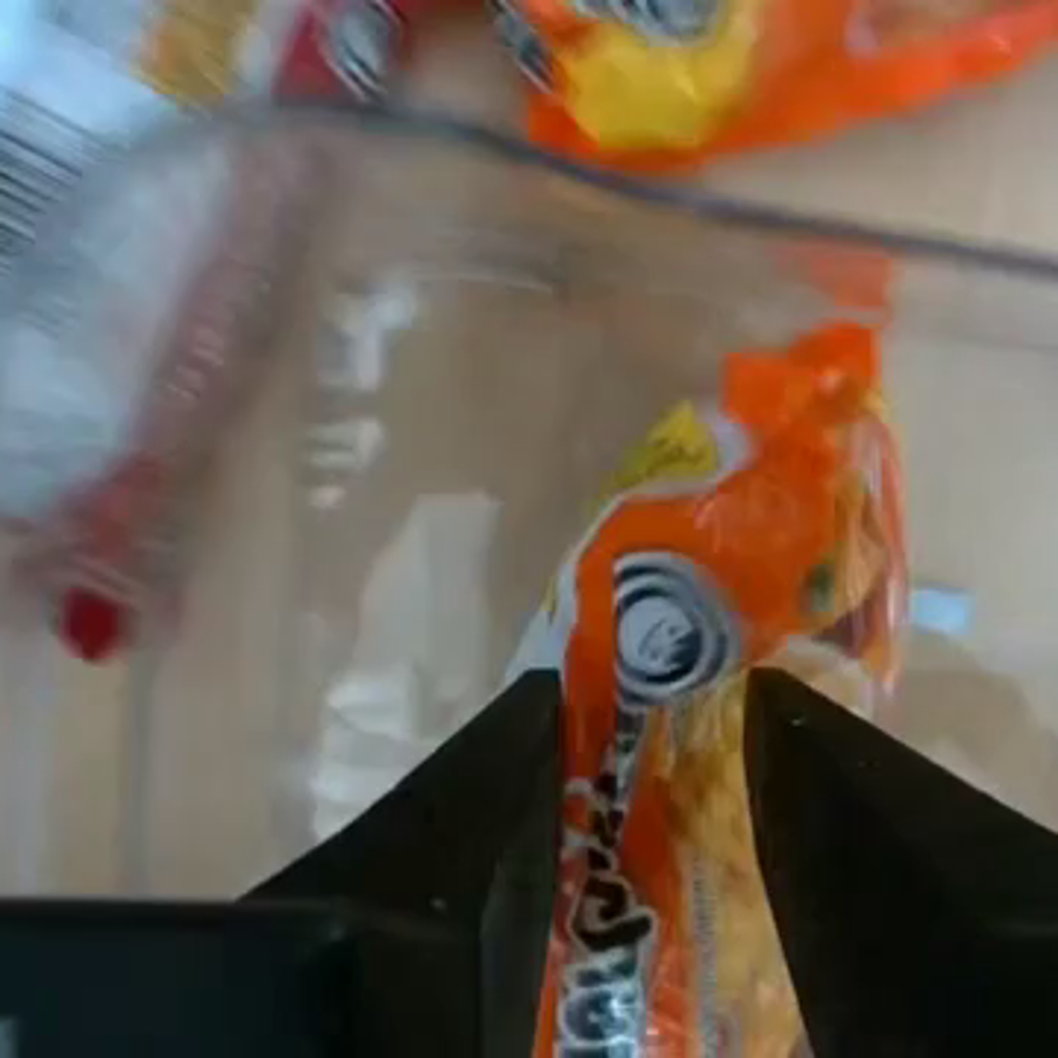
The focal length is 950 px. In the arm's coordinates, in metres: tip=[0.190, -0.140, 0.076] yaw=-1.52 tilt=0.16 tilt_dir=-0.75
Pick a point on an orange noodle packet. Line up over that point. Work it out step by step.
Orange noodle packet: pixel (712, 574)
Going straight down, the gripper lands at: (649, 705)
Offset right in the image: about 0.007 m
Offset up in the image: about 0.015 m
Image right, in the arm's axes = (cos(yaw), sin(yaw)) = (cos(-1.52), sin(-1.52)) = (0.051, -0.999)
Image up, in the arm's axes = (-sin(yaw), cos(yaw)) = (0.999, 0.051)
Move = offset right * image right + offset up * image up = 0.007 * (0.051, -0.999) + 0.015 * (0.999, 0.051) = (0.015, -0.006) m
New position = tip + move = (0.190, -0.140) + (0.015, -0.006) = (0.205, -0.146) m
Length of the move = sqrt(0.015^2 + (-0.006)^2) = 0.016 m
Lined up before moving (within 0.02 m)? 0.016 < 0.02, so yes
